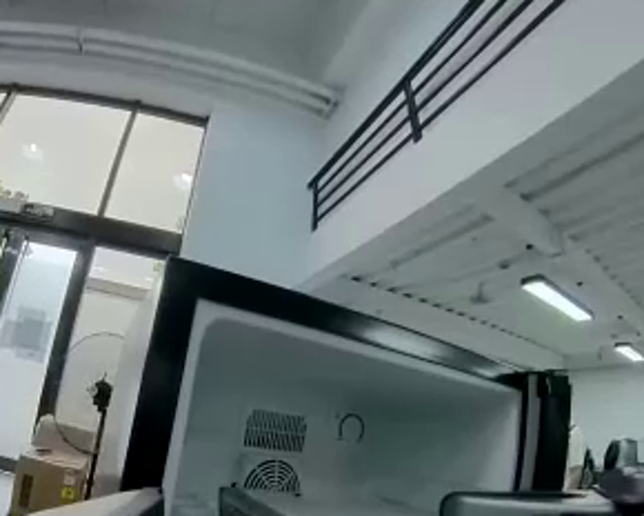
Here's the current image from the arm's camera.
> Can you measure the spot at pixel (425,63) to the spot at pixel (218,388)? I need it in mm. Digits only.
2865
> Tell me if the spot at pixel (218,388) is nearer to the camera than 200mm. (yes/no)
no
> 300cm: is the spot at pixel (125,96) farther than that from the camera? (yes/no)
yes
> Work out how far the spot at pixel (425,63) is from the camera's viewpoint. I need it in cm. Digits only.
255.2
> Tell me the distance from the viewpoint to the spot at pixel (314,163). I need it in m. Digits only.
4.019
